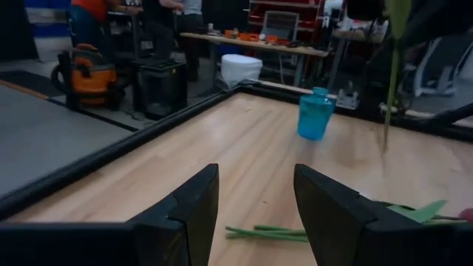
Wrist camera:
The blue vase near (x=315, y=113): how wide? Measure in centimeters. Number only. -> 6.2
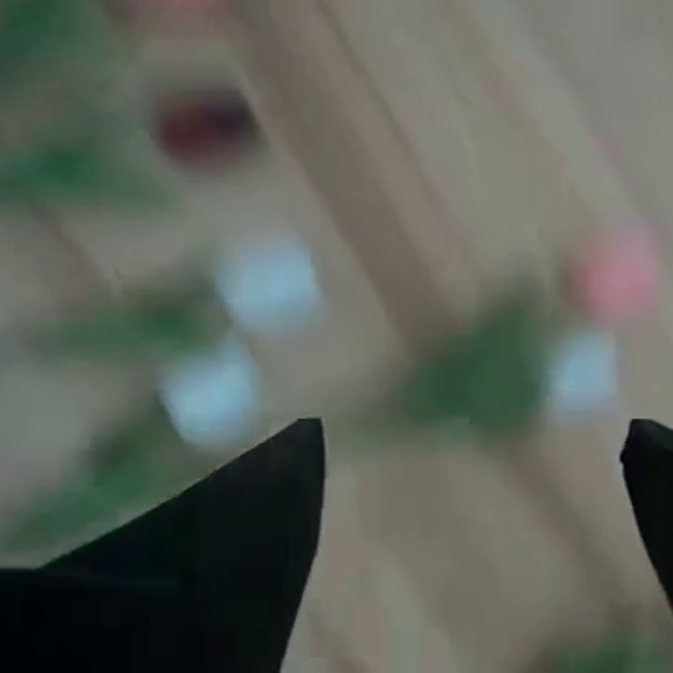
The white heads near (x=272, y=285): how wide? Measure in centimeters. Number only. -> 4.5
